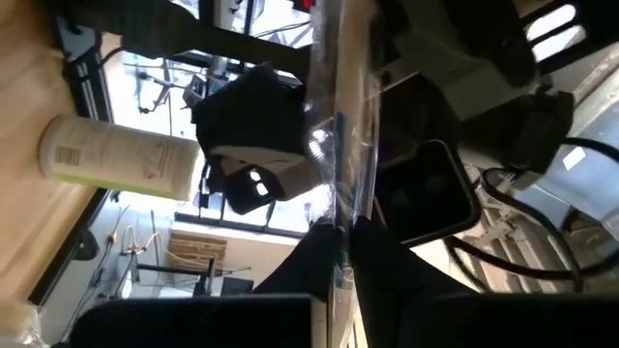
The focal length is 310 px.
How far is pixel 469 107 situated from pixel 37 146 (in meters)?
0.553

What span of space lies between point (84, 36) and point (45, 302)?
0.422 meters

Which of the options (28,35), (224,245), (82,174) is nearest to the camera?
(28,35)

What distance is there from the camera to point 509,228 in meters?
2.144

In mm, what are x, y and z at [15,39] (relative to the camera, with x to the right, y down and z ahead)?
(-355, -159, 367)

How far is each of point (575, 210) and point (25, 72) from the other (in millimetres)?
1993

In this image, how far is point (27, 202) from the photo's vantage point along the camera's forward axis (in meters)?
0.439

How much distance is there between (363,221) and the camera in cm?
9.8

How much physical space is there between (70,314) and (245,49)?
116.12 inches

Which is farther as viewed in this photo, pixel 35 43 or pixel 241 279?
pixel 241 279

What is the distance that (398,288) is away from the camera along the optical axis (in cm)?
6.0

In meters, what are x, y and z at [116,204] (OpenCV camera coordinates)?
(-1.870, 0.292, 2.911)

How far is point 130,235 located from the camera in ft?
11.186

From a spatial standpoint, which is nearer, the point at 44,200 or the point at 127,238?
the point at 44,200

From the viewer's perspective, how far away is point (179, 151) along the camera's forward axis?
0.495 metres

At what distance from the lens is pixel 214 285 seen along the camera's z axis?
3.470 m

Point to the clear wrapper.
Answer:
(340, 217)

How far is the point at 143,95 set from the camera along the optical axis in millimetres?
3206
